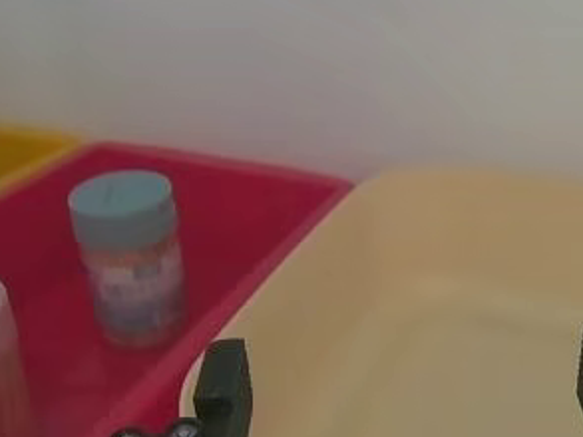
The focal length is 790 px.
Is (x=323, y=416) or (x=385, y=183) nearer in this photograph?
(x=323, y=416)

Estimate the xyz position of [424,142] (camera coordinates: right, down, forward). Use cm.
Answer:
(7.6, -4.4, 44.2)

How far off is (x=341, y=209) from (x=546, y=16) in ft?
0.474

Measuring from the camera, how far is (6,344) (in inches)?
12.23

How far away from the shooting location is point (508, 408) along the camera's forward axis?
0.345 meters

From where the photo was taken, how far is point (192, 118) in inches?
19.87

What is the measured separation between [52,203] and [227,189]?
0.098m

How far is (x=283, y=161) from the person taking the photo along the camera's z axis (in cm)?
48.7

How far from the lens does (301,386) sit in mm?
344

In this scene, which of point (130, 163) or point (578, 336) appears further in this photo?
point (130, 163)

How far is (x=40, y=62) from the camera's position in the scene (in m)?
0.537

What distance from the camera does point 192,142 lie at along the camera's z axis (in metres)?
0.511

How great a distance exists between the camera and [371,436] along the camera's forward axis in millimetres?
340

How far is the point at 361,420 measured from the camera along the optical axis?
34.9cm

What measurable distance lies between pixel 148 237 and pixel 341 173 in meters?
0.138

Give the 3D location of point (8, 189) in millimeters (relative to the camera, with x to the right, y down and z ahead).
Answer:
(-149, -15, 434)

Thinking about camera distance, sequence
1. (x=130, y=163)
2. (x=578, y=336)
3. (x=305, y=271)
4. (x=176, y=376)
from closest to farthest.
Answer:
(x=176, y=376), (x=305, y=271), (x=578, y=336), (x=130, y=163)

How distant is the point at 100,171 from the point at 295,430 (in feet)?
0.723

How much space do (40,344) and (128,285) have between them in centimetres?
6.6

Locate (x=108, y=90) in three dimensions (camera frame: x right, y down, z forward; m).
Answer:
(-0.117, -0.084, 0.523)

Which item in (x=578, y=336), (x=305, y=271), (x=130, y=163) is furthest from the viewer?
(x=130, y=163)

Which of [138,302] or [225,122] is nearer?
[138,302]

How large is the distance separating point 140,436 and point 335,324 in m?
0.230
